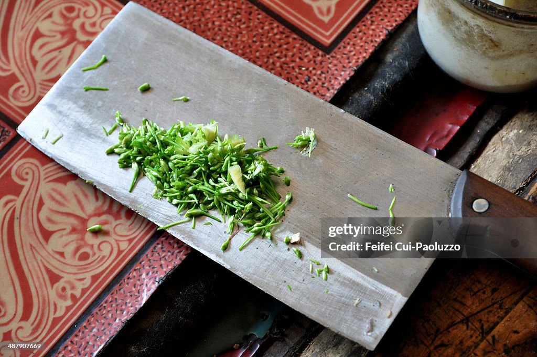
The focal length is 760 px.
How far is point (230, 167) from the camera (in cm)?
36.5
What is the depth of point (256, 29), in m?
0.441
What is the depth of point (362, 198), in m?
0.371
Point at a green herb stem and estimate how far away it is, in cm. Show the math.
Location: (173, 224)
Edge pixels: (157, 229), (189, 219)
Size in pixels = sqrt((189 - 157)^2 + (229 - 219)^2) = 34 px
True size ≈ 1.7 cm
Depth = focal length * true size / size in pixels = 760 * 1.7 / 34 = 38.0 cm
